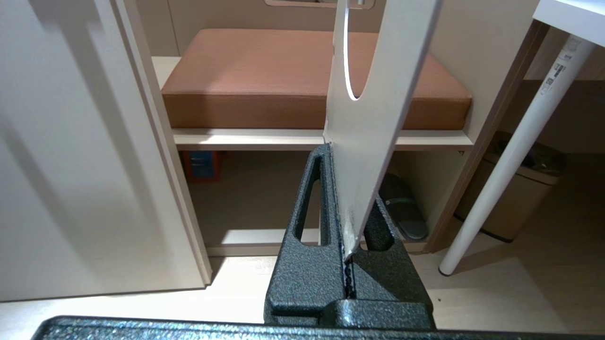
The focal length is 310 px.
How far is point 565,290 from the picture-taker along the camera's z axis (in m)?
0.91

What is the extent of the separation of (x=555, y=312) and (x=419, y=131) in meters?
0.67

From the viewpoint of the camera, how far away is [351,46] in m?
0.89

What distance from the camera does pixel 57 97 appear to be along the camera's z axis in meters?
0.47

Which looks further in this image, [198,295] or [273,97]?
[198,295]

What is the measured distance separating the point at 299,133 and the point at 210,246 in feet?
1.50

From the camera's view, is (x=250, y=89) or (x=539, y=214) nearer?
(x=250, y=89)

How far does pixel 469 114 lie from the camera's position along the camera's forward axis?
71.6 cm

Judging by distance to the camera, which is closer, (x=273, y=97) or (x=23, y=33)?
(x=23, y=33)

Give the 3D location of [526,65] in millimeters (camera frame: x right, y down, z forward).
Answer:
(432, -203, 583)

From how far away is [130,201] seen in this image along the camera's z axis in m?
0.62

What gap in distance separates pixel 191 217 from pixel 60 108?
322 mm

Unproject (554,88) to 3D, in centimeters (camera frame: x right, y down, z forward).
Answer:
(44.6, -14.7, 53.6)

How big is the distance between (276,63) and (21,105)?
503 mm

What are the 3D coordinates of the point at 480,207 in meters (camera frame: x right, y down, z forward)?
(0.430, 0.088, 0.734)

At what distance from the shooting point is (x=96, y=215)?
63.4 cm

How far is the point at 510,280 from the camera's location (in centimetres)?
91.9

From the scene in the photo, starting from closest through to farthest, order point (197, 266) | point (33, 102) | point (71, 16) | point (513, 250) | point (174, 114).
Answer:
point (71, 16), point (33, 102), point (174, 114), point (197, 266), point (513, 250)

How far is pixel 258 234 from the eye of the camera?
0.94 meters

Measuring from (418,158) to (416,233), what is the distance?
244 mm

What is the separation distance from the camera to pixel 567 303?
2.878 ft

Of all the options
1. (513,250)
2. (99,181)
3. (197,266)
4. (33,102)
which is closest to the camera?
(33,102)

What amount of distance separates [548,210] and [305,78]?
1093mm
